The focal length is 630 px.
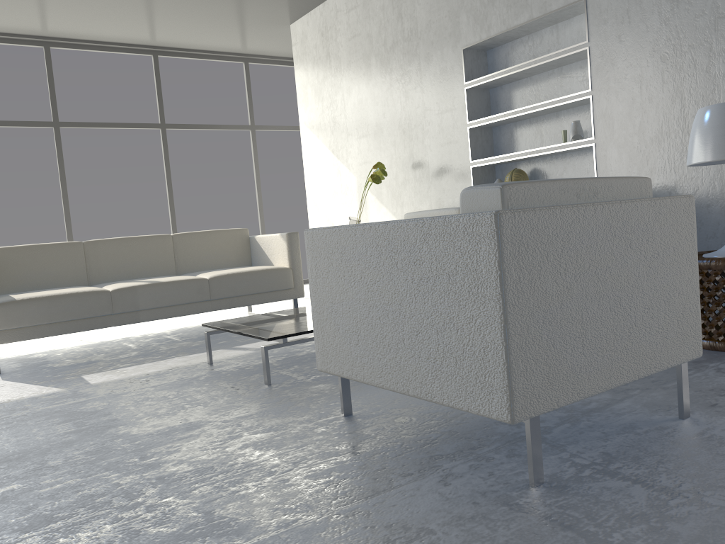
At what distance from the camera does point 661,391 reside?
194cm

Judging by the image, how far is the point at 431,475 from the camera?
145cm

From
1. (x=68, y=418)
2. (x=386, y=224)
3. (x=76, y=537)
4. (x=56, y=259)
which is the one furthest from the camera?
(x=56, y=259)

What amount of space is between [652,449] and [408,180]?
11.0ft

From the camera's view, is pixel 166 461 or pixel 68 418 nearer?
pixel 166 461

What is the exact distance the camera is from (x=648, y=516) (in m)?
1.17

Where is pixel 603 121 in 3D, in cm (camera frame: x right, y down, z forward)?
(126, -78, 327)

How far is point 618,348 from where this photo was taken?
1473 mm

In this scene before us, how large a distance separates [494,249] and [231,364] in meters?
1.95

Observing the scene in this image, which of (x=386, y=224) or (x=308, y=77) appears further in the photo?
(x=308, y=77)

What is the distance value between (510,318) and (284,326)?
1.56 m

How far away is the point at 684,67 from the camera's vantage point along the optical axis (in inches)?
114

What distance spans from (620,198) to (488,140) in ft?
8.84

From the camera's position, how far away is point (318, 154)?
5.66 meters

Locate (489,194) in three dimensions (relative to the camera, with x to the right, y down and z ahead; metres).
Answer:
(0.28, -0.17, 1.38)

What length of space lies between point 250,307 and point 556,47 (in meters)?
2.78

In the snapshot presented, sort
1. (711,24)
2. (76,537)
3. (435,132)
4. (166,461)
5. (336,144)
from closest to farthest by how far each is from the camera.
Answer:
(76,537) → (166,461) → (711,24) → (435,132) → (336,144)

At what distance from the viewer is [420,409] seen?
6.48 feet

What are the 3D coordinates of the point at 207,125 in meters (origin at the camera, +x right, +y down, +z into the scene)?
(-1.59, -1.50, 6.43)

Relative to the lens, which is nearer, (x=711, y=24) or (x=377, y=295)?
(x=377, y=295)

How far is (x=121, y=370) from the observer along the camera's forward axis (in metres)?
3.02

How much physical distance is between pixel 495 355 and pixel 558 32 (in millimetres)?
2996

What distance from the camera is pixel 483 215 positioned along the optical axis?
1279 mm
